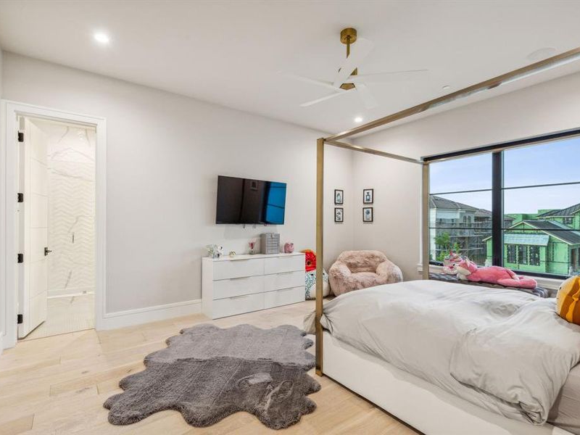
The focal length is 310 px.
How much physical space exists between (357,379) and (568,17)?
3.13 metres

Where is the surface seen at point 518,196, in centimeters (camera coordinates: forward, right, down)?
(392, 286, -26)

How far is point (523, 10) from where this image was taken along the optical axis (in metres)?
2.32

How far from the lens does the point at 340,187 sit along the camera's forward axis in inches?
219

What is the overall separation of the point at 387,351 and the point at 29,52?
398 centimetres

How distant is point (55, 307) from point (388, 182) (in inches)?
212

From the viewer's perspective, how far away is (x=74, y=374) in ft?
7.76

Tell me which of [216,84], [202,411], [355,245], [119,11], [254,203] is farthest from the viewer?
[355,245]

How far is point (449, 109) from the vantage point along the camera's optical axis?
4.36 m

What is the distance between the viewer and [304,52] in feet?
9.50

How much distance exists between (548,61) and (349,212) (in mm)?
4395

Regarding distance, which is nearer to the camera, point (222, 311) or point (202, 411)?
point (202, 411)

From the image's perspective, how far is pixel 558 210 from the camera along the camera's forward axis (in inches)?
143

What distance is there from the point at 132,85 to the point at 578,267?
5.40 meters

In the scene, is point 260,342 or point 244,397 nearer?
point 244,397

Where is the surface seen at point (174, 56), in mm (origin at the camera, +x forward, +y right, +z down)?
(2948, -1117, -1547)

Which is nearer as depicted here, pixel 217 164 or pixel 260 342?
pixel 260 342

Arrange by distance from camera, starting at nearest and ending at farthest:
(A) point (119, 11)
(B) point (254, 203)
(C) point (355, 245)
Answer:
(A) point (119, 11) → (B) point (254, 203) → (C) point (355, 245)

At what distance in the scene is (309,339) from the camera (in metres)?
3.08

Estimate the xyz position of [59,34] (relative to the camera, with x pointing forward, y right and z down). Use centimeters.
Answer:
(259, -197, -156)

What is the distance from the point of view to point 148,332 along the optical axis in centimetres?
325

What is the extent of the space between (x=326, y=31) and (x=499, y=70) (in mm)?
1973

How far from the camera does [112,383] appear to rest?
223 centimetres
